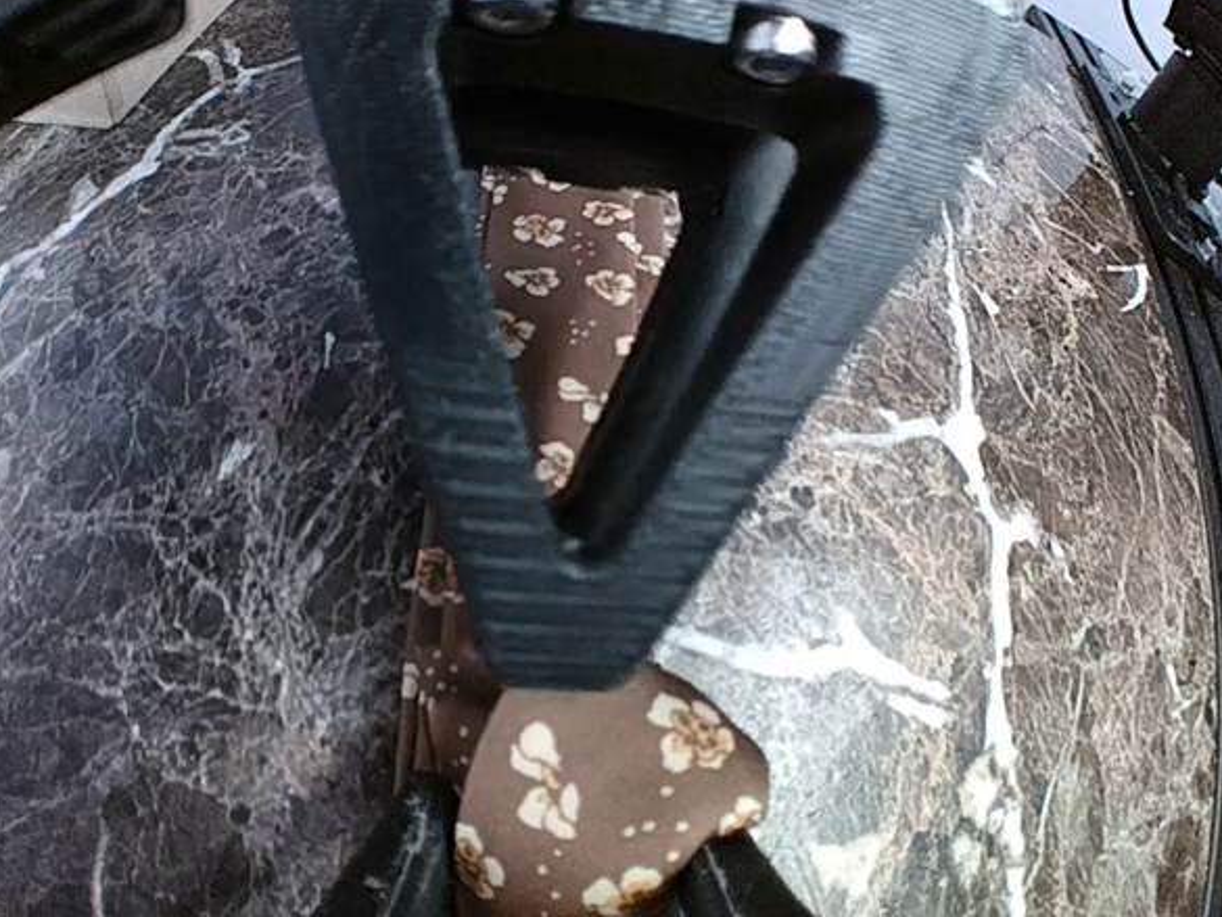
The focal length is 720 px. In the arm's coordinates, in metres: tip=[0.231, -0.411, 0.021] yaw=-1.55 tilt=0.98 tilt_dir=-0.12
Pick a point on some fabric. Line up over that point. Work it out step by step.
Fabric: pixel (592, 792)
Where the gripper would land: (557, 798)
Gap right in the picture: about -0.002 m
Gap up in the picture: about -0.001 m
Picture right, in the arm's axes = (cos(yaw), sin(yaw)) = (cos(-1.55), sin(-1.55)) = (0.021, -1.000)
Picture up, in the arm's axes = (-sin(yaw), cos(yaw)) = (1.000, 0.021)
Move = gap right * picture right + gap up * picture up = -0.002 * (0.021, -1.000) + (-0.001) * (1.000, 0.021) = (-0.001, 0.002) m
Target = tip + move = (0.231, -0.411) + (-0.001, 0.002) = (0.230, -0.409) m
Distance to move = sqrt((-0.001)^2 + 0.002^2) = 0.002 m
Already lined up (within 0.02 m)? 0.002 < 0.02, so yes
